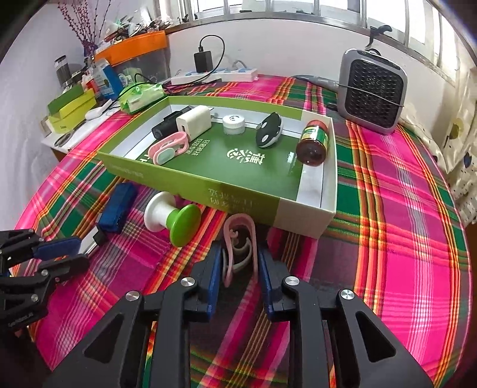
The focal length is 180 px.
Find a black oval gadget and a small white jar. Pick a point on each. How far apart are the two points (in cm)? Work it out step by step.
Black oval gadget: pixel (268, 134), depth ≈ 18.5 cm
Small white jar: pixel (234, 123), depth ≈ 20.2 cm
Gap across the image ≈ 4.1 cm
Depth gap = 20.2 - 18.5 = 1.7 cm
Distance = sqrt(gap across the image^2 + depth gap^2) = sqrt(4.1^2 + 1.7^2) = 4.4 cm
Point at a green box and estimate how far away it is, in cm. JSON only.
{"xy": [208, 185], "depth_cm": 12.6}
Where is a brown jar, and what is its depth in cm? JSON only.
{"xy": [314, 142], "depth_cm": 15.7}
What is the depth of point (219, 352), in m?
0.084
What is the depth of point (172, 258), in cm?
12.8
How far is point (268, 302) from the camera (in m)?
0.072
